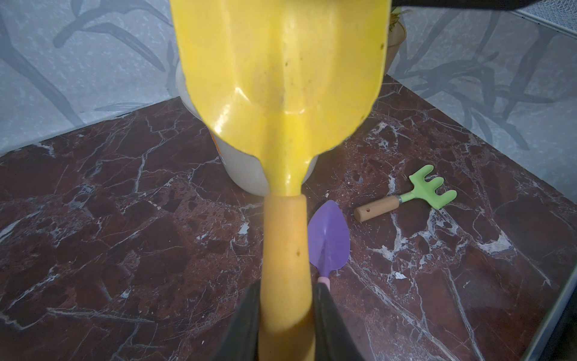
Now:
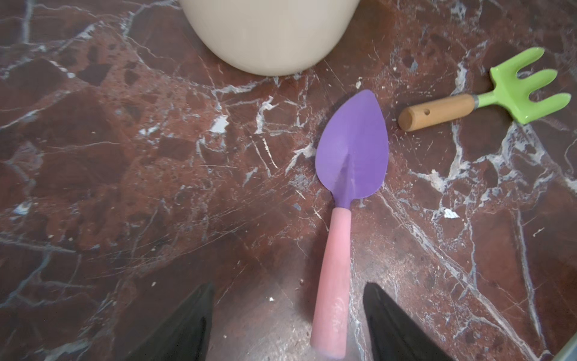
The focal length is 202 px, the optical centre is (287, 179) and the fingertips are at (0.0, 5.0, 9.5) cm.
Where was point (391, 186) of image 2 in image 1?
[356, 259]
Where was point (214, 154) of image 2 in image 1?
[241, 248]
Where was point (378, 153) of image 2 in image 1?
[342, 238]
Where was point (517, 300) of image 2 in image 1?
[462, 340]
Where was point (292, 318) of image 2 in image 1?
out of view
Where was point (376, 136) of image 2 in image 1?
[339, 227]
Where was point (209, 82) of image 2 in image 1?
[237, 203]
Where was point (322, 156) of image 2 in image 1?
[308, 243]
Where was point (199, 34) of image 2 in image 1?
[231, 176]
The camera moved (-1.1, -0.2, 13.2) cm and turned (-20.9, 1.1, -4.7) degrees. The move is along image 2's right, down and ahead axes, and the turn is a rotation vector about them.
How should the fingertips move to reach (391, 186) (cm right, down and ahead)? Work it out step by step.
In image 1: (356, 259)
Lens distortion: small
Corrected for the turn = (356, 259) rotated by (20.9, -1.1, 4.7) degrees = (343, 186)
Parallax in x = 343 - 391 = -48 px
Pixels from centre = 343 - 287 = 56 px
Depth = (focal length * move right - pixels from centre * move ahead) / parallax = (202 * (-1.1) - 56 * 13.2) / (-48) = (-222.2 - 739.2) / (-48) = -961.4 / (-48) = 20.0 cm
Right of the camera = (x - centre x) * depth / focal length = (391 - 287) * 20.0 / 202 = 10.3 cm
Down from the camera = (y - centre y) * depth / focal length = (186 - 179) * 20.0 / 202 = 0.7 cm
From the fingertips = (right, down, depth) - fingertips = (10.3, 0.7, 20.0) - (0.0, 5.0, 9.5) = (10.3, -4.3, 10.5) cm
Between the fingers? no
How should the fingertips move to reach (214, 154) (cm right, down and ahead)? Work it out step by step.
In image 1: (241, 248)
Lens distortion: small
Corrected for the turn = (241, 248) rotated by (20.9, -1.1, 4.7) degrees = (237, 168)
Parallax in x = 237 - 214 = 23 px
Pixels from centre = 237 - 287 = -50 px
Depth = (focal length * move right - pixels from centre * move ahead) / parallax = (202 * (-1.1) - (-50) * 13.2) / 23 = (-222.2 - (-660)) / 23 = 437.8 / 23 = 19.0 cm
Right of the camera: about -6.8 cm
Down from the camera: about -2.2 cm
From the fingertips = (right, down, depth) - fingertips = (-6.8, -2.2, 19.0) - (0.0, 5.0, 9.5) = (-6.8, -7.2, 9.5) cm
Between the fingers? no
